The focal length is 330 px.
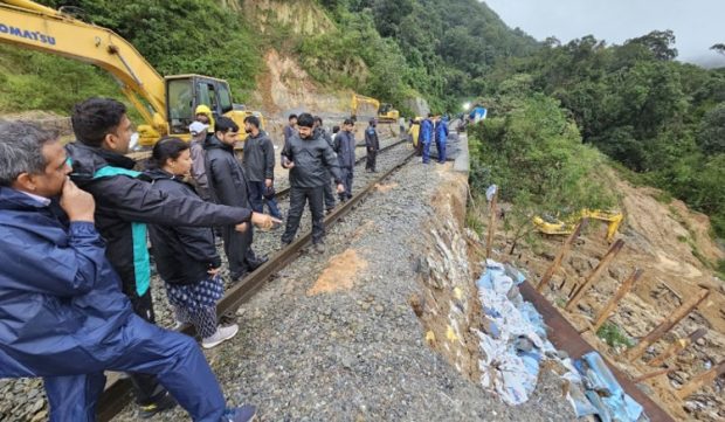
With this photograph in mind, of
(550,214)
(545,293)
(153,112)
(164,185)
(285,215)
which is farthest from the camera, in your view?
(550,214)

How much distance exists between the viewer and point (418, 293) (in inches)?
158

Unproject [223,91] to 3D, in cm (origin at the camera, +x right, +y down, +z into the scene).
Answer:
(-384, -330, 916)

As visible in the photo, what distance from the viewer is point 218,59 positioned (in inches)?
659

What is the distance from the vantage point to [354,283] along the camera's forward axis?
3.83m

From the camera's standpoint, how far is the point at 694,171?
27984mm

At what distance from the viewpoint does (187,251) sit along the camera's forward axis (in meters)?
2.40

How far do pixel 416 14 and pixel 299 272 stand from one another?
6486cm

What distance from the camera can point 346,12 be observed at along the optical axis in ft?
100

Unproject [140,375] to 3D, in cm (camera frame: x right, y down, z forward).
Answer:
(-145, 108, 217)

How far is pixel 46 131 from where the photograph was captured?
1416 millimetres

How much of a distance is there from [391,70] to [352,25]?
5.75 meters

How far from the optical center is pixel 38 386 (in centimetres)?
257

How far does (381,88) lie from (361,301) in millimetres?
26785

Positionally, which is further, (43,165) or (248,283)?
(248,283)

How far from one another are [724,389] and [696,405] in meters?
2.14

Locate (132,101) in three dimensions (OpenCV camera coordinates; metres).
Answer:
(-5.37, -2.57, 7.74)

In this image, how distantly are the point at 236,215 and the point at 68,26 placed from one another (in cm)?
599

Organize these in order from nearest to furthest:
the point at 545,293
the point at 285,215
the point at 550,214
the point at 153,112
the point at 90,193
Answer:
the point at 90,193, the point at 285,215, the point at 153,112, the point at 545,293, the point at 550,214

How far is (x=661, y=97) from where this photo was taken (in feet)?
106

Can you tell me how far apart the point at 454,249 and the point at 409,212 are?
4.55 ft

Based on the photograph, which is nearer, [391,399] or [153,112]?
[391,399]

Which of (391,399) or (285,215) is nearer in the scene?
(391,399)
